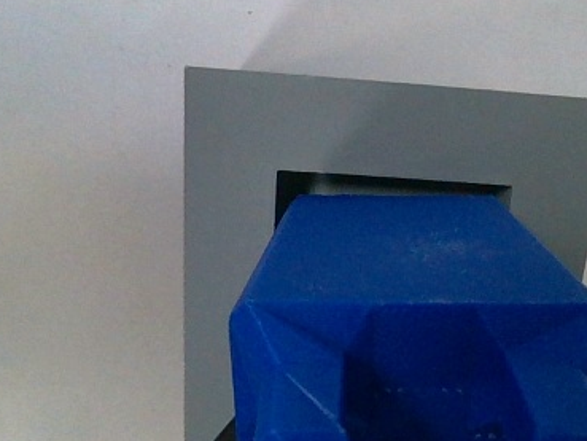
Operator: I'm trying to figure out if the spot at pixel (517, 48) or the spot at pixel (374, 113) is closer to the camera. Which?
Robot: The spot at pixel (374, 113)
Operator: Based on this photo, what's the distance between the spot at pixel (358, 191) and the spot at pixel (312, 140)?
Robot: Around 0.7 inches
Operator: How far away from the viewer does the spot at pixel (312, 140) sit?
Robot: Around 5.2 inches
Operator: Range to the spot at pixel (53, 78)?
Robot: Around 8.2 inches
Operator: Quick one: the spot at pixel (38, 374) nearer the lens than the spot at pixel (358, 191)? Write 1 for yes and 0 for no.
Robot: 0
